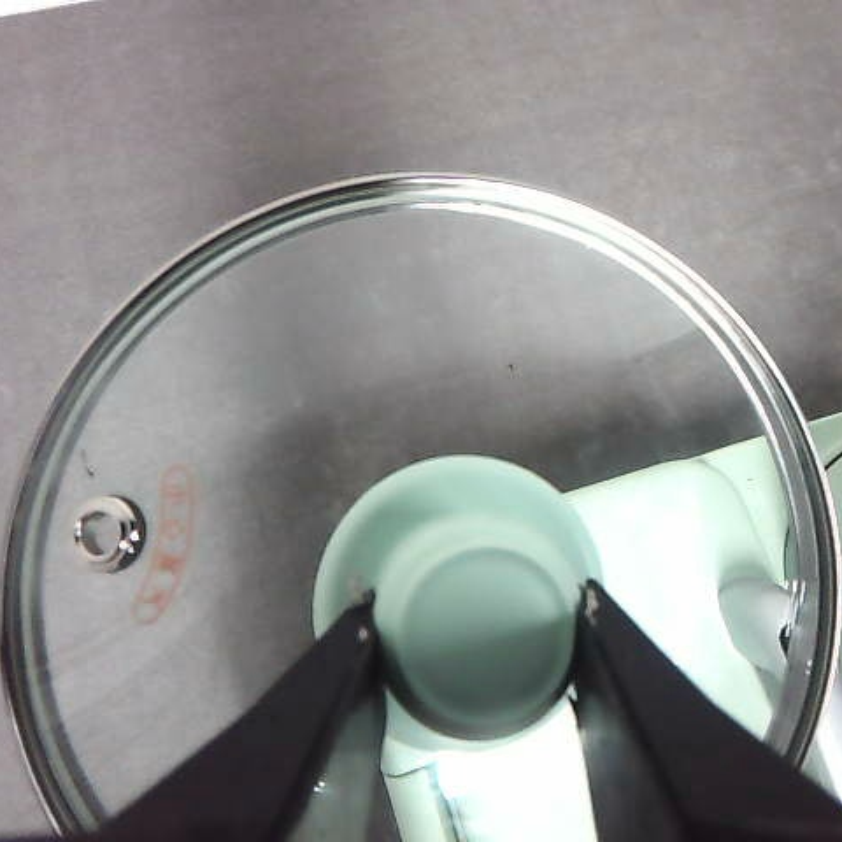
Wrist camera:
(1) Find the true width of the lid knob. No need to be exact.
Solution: 0.04 metres
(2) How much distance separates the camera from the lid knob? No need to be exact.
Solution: 0.10 metres
